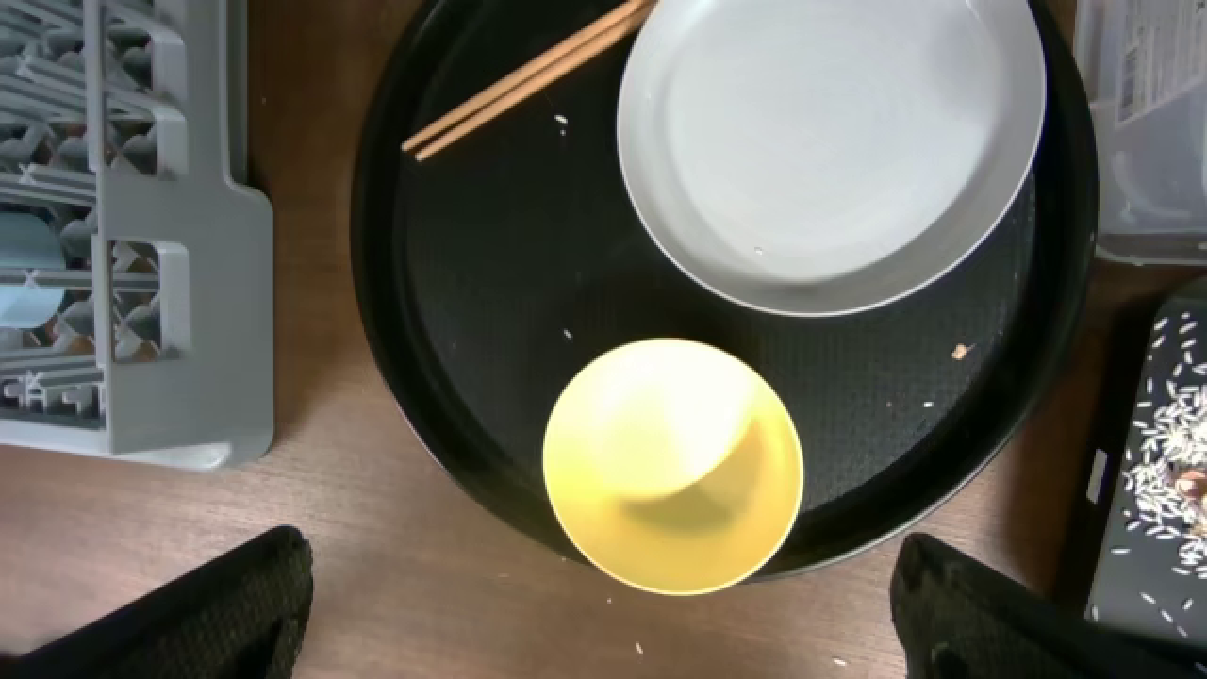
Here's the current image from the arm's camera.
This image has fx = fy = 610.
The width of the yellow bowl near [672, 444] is 4.7 inches.
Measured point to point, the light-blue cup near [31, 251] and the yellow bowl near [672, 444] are 16.7 inches apart.
